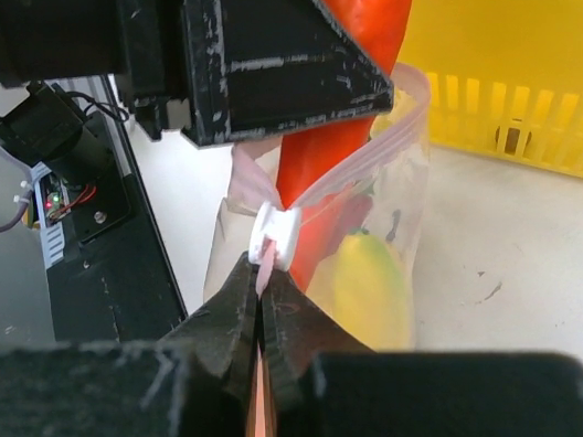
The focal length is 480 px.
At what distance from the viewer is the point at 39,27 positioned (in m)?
0.13

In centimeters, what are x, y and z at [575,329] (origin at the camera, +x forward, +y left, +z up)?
(34.1, -19.6, -7.7)

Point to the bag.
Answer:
[398, 211]

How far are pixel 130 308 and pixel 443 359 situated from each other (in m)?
0.45

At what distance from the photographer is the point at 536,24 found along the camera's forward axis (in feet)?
0.90

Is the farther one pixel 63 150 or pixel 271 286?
pixel 63 150

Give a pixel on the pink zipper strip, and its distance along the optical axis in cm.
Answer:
(268, 255), 13.0 cm

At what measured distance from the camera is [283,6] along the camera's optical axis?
14.8 cm

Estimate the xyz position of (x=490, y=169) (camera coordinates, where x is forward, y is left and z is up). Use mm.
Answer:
(421, -172, 43)

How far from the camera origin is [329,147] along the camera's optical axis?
171mm

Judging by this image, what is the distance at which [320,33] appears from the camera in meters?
0.16

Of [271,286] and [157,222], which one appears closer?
[271,286]

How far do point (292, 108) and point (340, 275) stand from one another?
0.222ft

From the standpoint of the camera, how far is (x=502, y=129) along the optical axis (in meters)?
0.38

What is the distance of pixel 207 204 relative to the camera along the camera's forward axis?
19.39 inches

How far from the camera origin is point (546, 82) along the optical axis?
0.31 meters

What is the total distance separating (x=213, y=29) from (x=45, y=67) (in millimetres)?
55

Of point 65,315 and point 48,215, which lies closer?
point 65,315

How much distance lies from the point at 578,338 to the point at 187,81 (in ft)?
1.07
